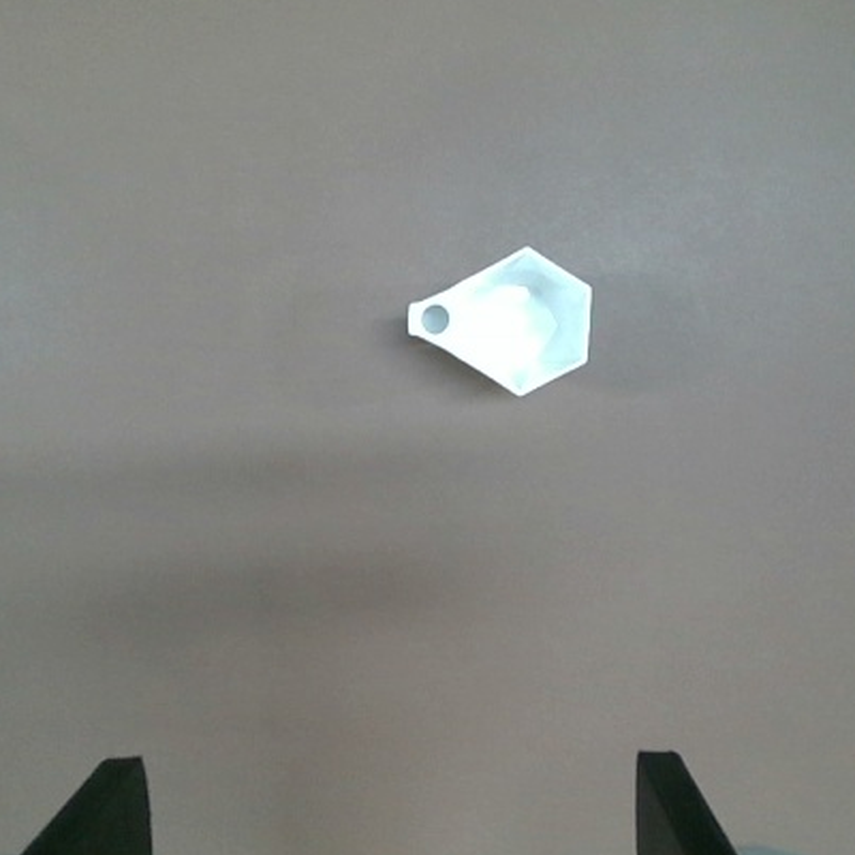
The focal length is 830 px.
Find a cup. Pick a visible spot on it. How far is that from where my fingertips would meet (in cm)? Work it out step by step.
Where the fingertips would meet: pixel (393, 768), depth ≈ 16.4 cm
Cup: pixel (509, 323), depth ≈ 57.1 cm
Forward = object depth − fingertip depth = 57.1 − 16.4 = 40.7 cm
Right of the fingertips ≈ 5.3 cm
Down from the fingertips ≈ -15.9 cm
Distance = √(forward² + right² + down²) = √(40.7² + 5.3² + (-15.9)²) = 44.0 cm
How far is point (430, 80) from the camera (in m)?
0.568
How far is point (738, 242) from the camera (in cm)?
57.4
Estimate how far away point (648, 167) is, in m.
0.569
